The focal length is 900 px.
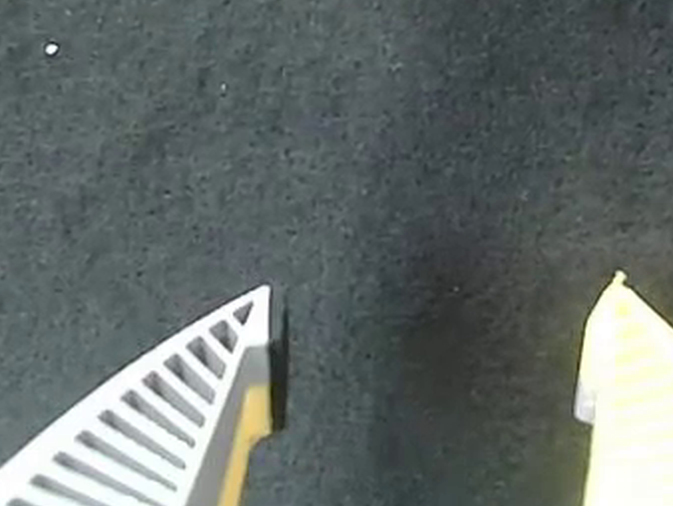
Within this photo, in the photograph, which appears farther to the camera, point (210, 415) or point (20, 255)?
point (20, 255)

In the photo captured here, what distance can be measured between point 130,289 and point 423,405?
55 mm

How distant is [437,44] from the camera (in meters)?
0.15

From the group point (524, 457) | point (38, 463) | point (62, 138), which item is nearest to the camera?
point (38, 463)

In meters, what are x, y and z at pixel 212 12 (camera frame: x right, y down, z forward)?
(-0.023, -0.044, 0.161)

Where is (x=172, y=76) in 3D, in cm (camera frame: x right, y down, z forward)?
(-3.0, -3.2, 16.2)

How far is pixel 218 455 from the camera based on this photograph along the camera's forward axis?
0.345 ft

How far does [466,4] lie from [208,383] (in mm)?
78

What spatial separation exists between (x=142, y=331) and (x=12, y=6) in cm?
7.0

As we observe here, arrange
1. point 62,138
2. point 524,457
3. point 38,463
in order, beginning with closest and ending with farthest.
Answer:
point 38,463, point 524,457, point 62,138

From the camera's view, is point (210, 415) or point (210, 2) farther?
point (210, 2)

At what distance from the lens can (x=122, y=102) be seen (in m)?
0.16

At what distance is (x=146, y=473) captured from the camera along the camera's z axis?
0.10 meters

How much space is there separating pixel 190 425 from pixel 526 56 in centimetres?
8.1

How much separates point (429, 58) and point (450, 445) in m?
0.06

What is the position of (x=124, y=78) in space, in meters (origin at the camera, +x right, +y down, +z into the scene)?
(-0.039, -0.032, 0.165)

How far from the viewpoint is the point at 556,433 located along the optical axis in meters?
0.14

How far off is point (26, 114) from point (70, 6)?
22 mm

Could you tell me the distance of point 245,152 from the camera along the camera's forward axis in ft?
0.51

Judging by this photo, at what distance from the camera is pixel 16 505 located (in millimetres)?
94

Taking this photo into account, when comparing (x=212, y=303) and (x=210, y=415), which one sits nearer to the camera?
(x=210, y=415)

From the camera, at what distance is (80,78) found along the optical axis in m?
0.17

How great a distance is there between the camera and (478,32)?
0.15 meters
